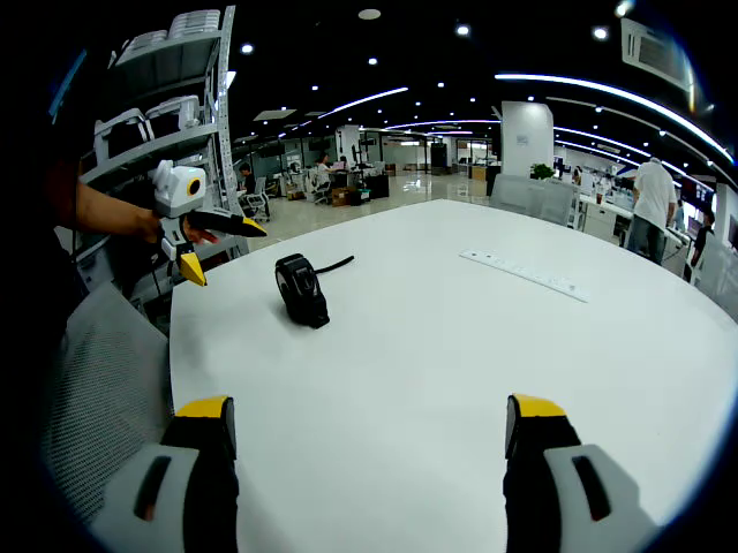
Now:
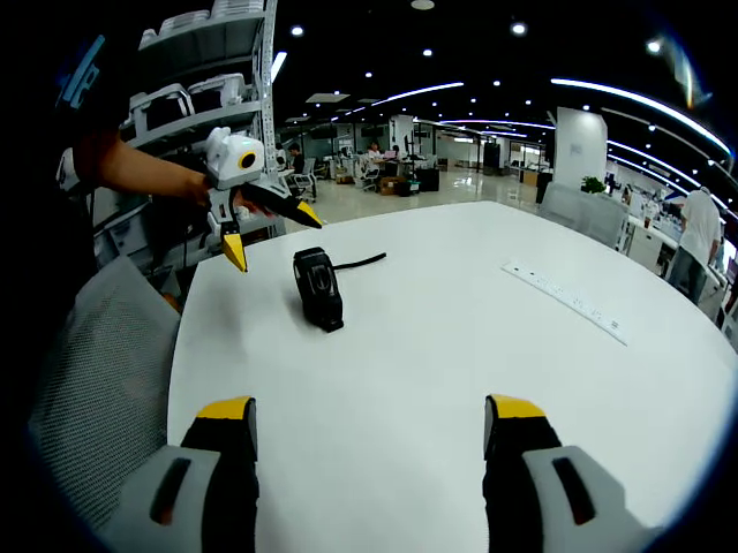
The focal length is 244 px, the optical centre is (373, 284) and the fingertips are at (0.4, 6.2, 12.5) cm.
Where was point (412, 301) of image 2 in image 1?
[386, 293]
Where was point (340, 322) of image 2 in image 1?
[327, 317]
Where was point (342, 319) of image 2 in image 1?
[328, 315]
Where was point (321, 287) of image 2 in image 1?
[306, 287]
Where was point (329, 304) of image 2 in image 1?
[314, 303]
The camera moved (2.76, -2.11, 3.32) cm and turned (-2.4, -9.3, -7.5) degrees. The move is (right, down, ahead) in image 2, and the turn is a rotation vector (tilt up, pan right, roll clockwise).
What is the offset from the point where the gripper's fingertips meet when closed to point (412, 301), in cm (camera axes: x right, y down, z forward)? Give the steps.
In image 1: (386, 293)
Lens distortion: small
Without the rotation = (386, 293) rotated by (2.4, 9.3, 7.5) degrees = (426, 287)
Shift in x = 426 - 412 = 14 px
Pixels from centre = 426 - 373 = 53 px
Depth = (focal length * move right - pixels from centre * move ahead) / shift = (244 * 2.76 - 53 * 3.32) / 14 = (673.44 - 175.96) / 14 = 497.48 / 14 = 35.5 cm
Right of the camera = (x - centre x) * depth / focal length = (412 - 373) * 35.5 / 244 = 5.7 cm
Down from the camera = (y - centre y) * depth / focal length = (301 - 284) * 35.5 / 244 = 2.5 cm
From the fingertips = (right, down, depth) - fingertips = (5.7, 2.5, 35.5) - (0.4, 6.2, 12.5) = (5.3, -3.7, 23.0) cm
Between the fingers? no
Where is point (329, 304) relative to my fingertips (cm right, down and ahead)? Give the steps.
In image 1: (314, 303)
Lens distortion: small
Without the rotation = (314, 303) rotated by (2.4, 9.3, 7.5) degrees = (353, 287)
Shift in x = 353 - 329 = 24 px
Pixels from centre = 353 - 373 = -20 px
Depth = (focal length * move right - pixels from centre * move ahead) / shift = (244 * 2.76 - (-20) * 3.32) / 24 = (673.44 - (-66.4)) / 24 = 739.84 / 24 = 30.8 cm
Right of the camera = (x - centre x) * depth / focal length = (329 - 373) * 30.8 / 244 = -5.6 cm
Down from the camera = (y - centre y) * depth / focal length = (304 - 284) * 30.8 / 244 = 2.5 cm
From the fingertips = (right, down, depth) - fingertips = (-5.6, 2.5, 30.8) - (0.4, 6.2, 12.5) = (-6.0, -3.7, 18.3) cm
Between the fingers? no
